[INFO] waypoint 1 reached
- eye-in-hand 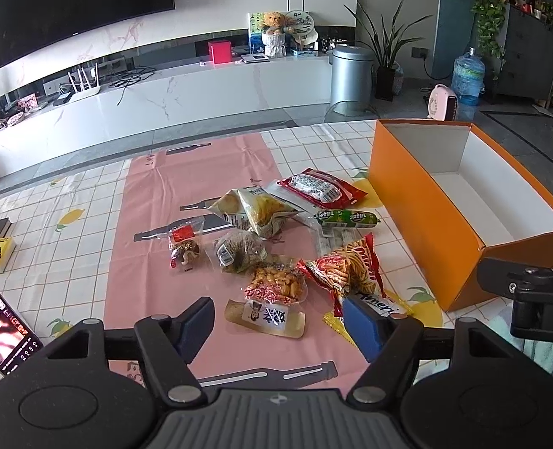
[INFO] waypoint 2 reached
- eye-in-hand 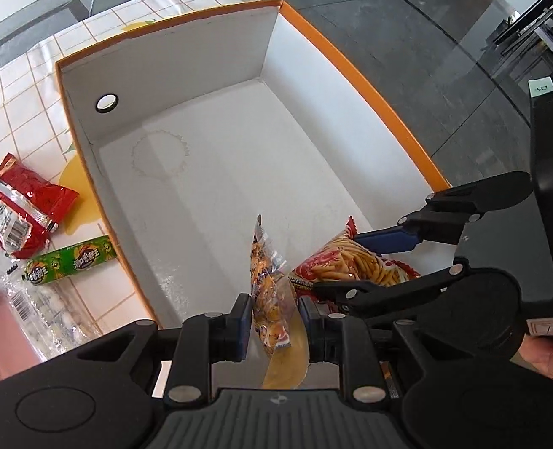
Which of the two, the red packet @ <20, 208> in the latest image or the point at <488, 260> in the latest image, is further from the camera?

red packet @ <20, 208> in the latest image

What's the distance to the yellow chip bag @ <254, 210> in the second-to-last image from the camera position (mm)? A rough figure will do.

395

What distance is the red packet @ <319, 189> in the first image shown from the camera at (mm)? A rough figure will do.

479

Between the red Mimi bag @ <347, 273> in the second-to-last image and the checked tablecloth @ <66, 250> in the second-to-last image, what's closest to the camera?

red Mimi bag

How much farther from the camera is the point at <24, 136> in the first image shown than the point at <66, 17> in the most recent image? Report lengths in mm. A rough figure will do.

571

